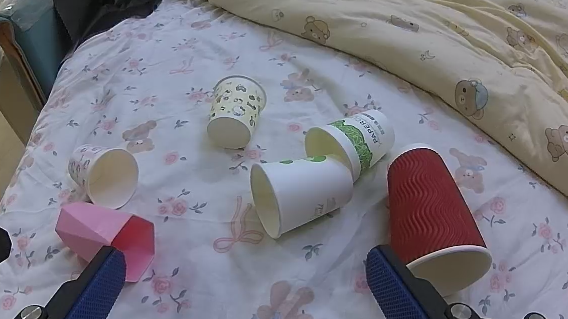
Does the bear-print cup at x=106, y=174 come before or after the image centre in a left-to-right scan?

Before.

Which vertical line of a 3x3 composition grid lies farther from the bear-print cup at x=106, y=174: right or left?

Right.

